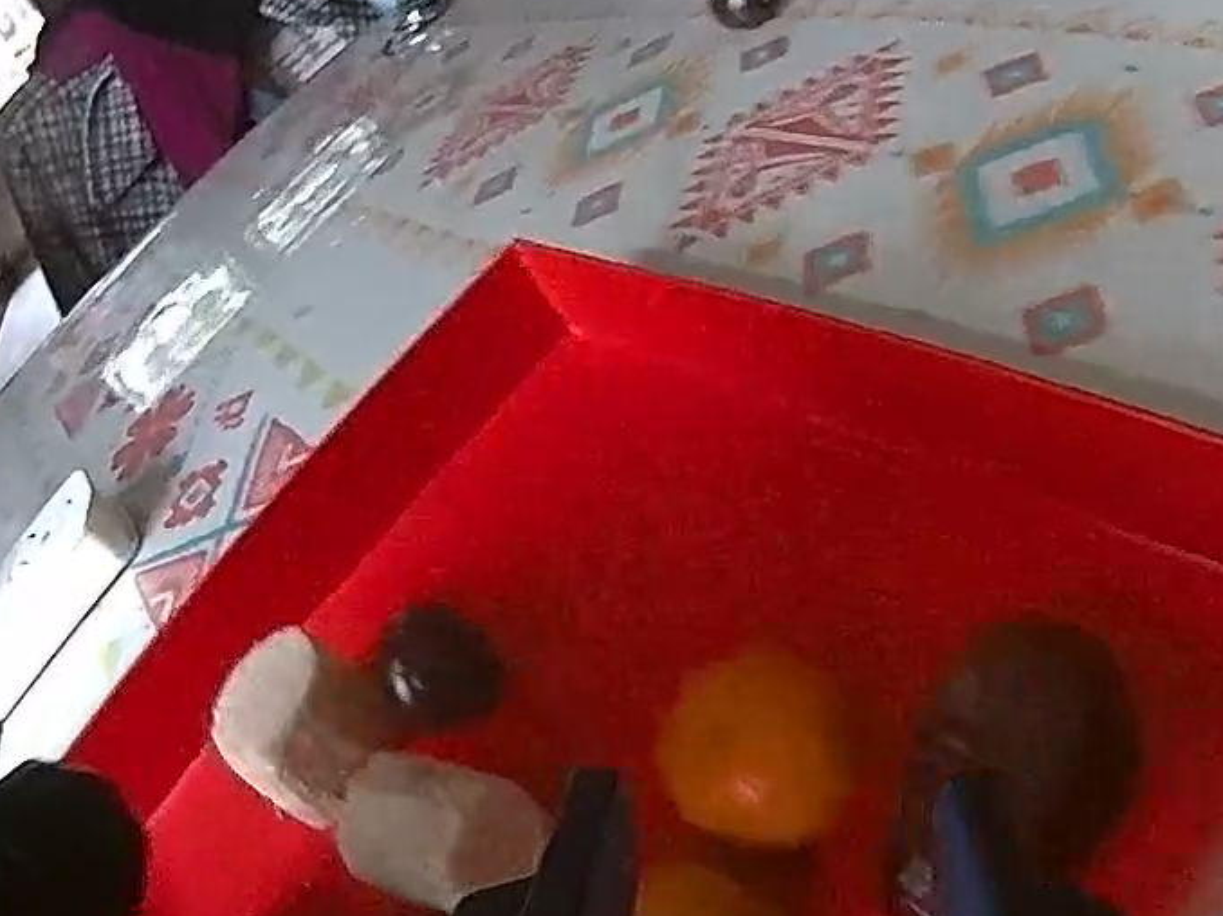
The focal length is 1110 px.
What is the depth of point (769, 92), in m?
0.359
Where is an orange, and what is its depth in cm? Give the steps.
Position in the image: (756, 767)
Opposite edges: (736, 656), (766, 846)
Size in pixels = √((766 - 736)² + (846 - 656)²) = 192 px
Actual size ≈ 3.0 cm
Distance = focal length · actual size / size in pixels = 1110 · 3.0 / 192 = 17.3 cm
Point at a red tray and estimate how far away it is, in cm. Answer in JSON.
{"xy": [646, 475], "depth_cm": 25.4}
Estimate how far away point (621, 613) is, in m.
0.230
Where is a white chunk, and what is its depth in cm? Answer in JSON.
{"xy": [426, 832], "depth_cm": 18.0}
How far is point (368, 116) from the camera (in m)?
0.547
